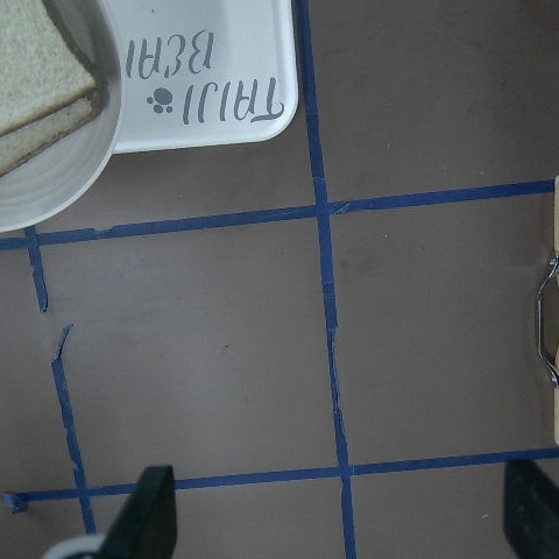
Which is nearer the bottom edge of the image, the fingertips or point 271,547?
point 271,547
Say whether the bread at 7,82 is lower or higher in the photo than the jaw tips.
higher
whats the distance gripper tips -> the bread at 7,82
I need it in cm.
~29.5 cm
